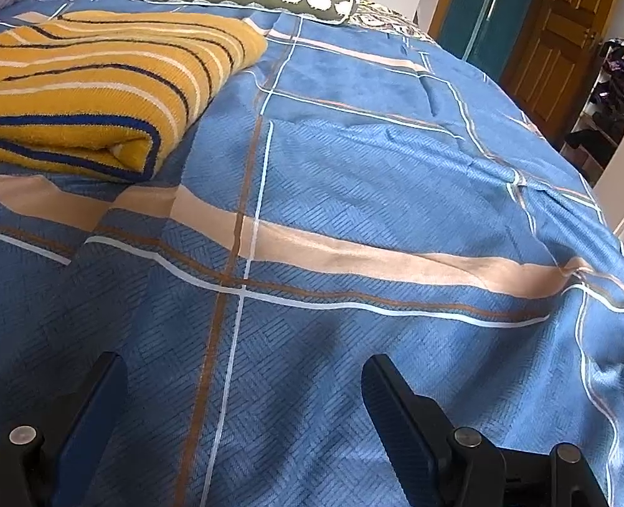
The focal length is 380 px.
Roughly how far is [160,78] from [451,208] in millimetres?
196

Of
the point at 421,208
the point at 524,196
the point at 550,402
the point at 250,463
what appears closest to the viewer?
the point at 250,463

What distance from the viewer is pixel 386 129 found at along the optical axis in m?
0.291

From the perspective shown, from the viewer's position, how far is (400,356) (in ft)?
0.502

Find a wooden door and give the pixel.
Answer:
(568,12)

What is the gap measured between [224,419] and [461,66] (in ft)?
2.493

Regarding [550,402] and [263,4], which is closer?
[550,402]

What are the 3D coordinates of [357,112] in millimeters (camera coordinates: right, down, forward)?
(43, -124, 323)

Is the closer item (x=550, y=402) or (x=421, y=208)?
(x=550, y=402)

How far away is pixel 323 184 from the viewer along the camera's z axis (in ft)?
0.716

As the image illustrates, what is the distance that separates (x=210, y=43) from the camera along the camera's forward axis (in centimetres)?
22.9

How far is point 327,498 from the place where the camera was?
0.109m

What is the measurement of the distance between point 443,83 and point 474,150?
0.660 ft

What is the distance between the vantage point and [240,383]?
0.419ft

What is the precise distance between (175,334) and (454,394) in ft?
0.388

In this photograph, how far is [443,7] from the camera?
2.308m

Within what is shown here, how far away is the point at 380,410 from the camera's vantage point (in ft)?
0.332

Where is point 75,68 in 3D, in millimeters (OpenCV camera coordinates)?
(-125, -104, 162)
